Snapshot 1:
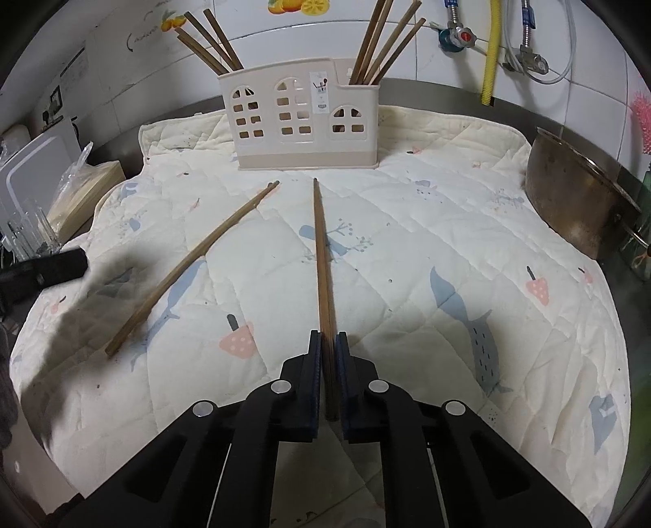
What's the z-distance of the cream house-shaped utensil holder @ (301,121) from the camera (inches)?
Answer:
9.9 inches
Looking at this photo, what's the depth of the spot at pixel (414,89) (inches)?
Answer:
11.5 inches
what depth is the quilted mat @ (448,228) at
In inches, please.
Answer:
7.7 inches
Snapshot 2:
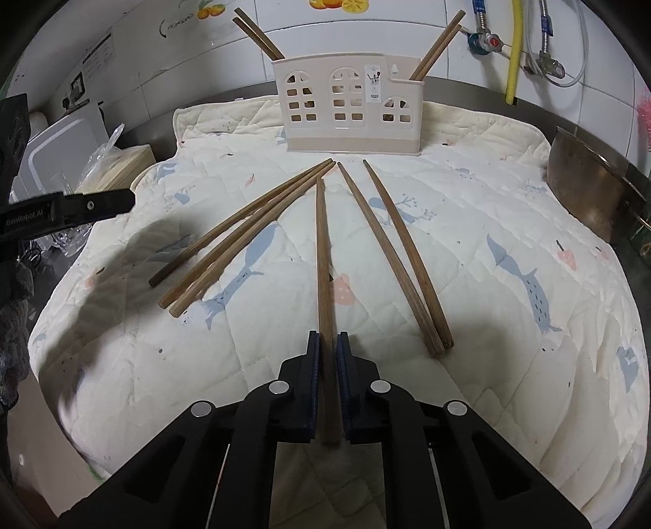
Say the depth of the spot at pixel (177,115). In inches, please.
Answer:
14.6 inches
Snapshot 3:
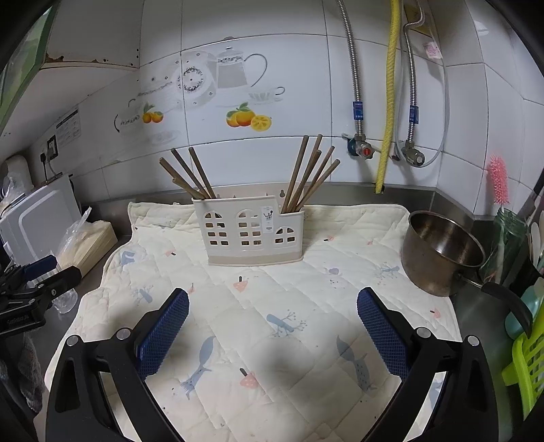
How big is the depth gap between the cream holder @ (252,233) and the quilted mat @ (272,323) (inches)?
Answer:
3.6 inches
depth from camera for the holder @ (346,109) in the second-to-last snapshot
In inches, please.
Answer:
10.5 inches
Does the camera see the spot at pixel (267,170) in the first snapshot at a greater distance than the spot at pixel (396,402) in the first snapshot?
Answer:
yes
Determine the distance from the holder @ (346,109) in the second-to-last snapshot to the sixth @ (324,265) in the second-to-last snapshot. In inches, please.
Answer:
9.0 inches
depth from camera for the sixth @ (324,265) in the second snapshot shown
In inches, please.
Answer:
6.5 inches
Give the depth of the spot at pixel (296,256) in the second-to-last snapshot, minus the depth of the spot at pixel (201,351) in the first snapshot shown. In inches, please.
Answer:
1.8 inches
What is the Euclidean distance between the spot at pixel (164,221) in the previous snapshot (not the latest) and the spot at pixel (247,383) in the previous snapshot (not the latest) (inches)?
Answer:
8.9 inches
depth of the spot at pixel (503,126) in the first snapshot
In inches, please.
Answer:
11.1 inches
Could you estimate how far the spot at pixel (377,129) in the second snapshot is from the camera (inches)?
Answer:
11.0 inches
